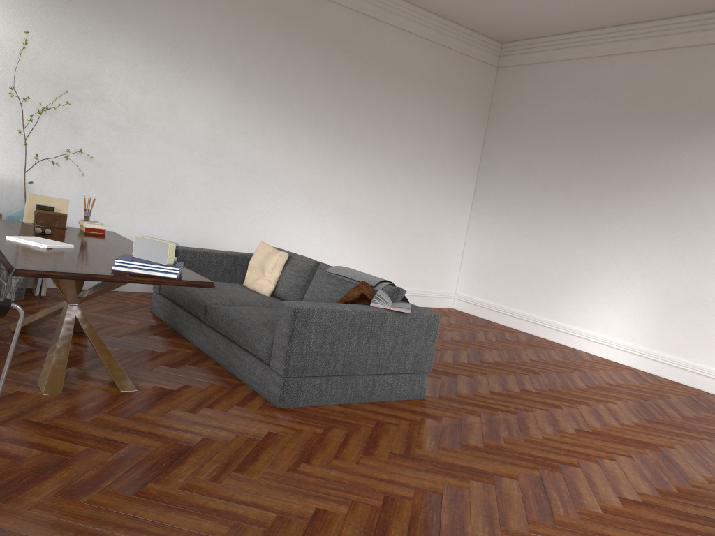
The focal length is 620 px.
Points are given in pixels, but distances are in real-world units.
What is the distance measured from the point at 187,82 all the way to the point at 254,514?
5.30 metres

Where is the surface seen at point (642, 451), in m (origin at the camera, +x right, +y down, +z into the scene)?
(1.92, 1.15, 4.17)

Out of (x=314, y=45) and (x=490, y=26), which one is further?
(x=490, y=26)

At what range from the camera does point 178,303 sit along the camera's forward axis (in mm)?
5329

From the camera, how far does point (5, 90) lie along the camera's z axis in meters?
5.69

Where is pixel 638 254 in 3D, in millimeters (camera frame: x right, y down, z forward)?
(3275, -316, 7215)

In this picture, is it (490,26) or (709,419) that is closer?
(709,419)

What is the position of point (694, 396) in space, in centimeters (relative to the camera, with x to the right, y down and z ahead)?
(335, 115, 616)

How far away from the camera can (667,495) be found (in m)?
3.48

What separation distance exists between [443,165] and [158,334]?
5.21 metres

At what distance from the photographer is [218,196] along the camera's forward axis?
278 inches

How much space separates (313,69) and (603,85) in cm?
360

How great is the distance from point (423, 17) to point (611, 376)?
5.11 meters

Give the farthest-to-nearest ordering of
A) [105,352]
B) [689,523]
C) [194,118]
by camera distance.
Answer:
[194,118]
[105,352]
[689,523]

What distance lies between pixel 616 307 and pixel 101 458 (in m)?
6.28

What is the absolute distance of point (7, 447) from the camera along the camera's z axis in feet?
9.01

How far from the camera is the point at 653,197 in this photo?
711 centimetres

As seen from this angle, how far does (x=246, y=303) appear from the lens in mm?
5103

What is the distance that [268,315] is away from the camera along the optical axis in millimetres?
4633

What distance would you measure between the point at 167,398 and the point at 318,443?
0.98m

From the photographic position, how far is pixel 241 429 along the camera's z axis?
340cm

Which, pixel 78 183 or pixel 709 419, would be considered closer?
pixel 709 419

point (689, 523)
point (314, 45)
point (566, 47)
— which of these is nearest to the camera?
point (689, 523)
